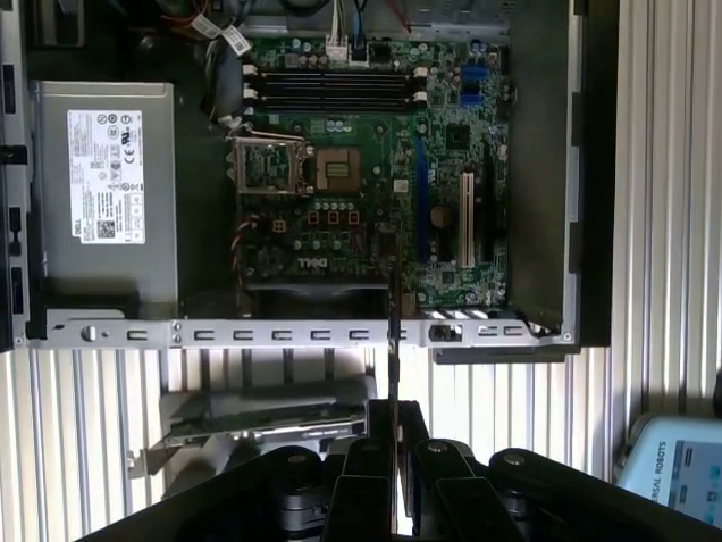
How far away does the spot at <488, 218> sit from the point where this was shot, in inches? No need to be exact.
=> Its depth is about 16 in.
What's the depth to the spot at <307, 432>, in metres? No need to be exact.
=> 0.35 m from the camera.
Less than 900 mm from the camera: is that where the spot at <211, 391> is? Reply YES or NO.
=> YES
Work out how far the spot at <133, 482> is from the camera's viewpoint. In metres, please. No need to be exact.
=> That's 0.42 m.
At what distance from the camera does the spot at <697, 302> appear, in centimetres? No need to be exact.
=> Close to 45 cm.
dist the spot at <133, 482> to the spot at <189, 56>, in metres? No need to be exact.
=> ~0.40 m
